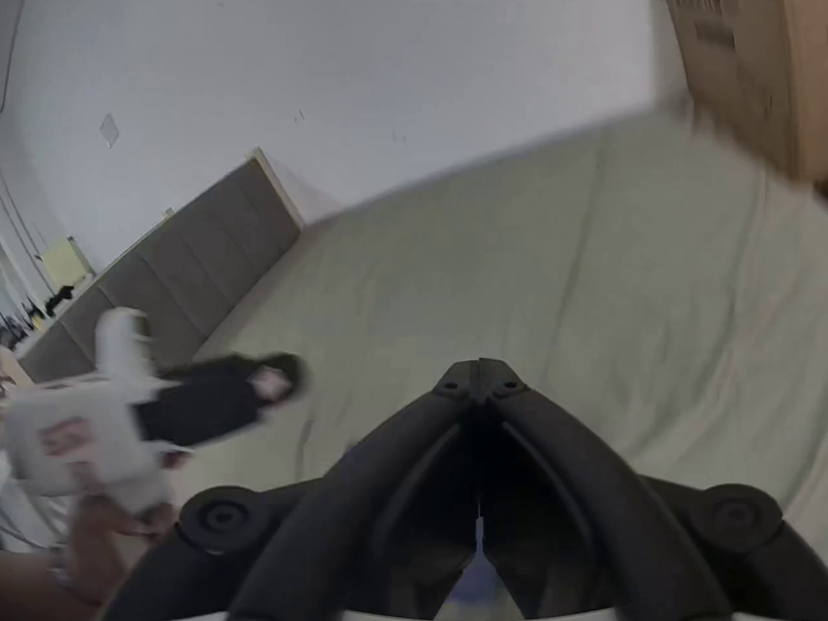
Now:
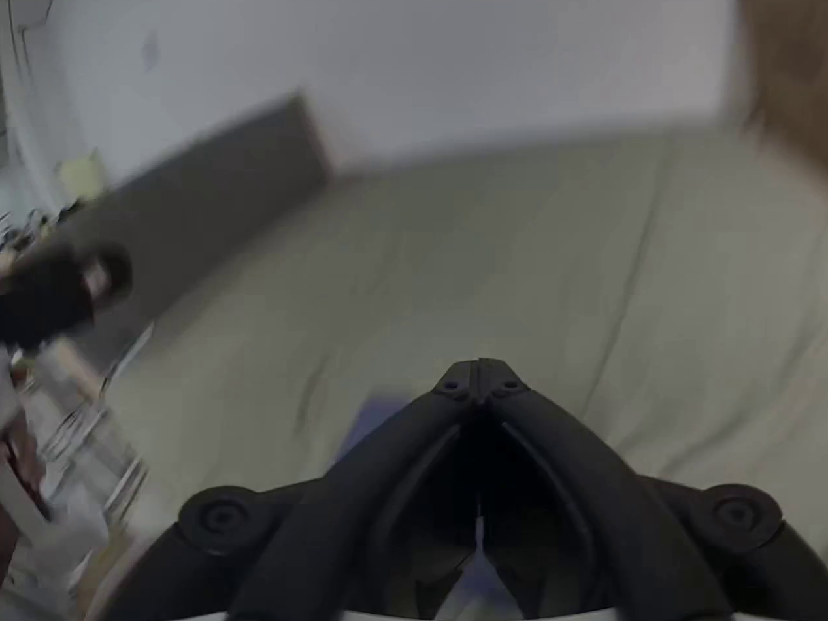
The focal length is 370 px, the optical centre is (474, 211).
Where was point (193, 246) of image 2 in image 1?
[183, 318]
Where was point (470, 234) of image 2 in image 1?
[427, 270]
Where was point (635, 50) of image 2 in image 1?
[562, 58]
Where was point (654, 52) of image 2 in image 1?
[581, 57]
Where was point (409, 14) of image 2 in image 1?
[344, 61]
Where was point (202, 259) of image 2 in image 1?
[194, 329]
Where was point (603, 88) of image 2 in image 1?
[538, 100]
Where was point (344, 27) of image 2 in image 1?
[286, 83]
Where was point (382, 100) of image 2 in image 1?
[335, 147]
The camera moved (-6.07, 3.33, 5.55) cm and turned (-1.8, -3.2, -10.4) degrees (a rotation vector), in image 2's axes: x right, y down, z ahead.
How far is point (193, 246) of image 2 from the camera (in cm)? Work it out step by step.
Match in image 1: (183, 318)
Lens distortion: too large to triangulate
Depth ≈ 82.5 cm
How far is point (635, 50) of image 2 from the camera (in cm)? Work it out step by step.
Match in image 1: (562, 58)
Lens distortion: too large to triangulate
Depth ≈ 91.3 cm
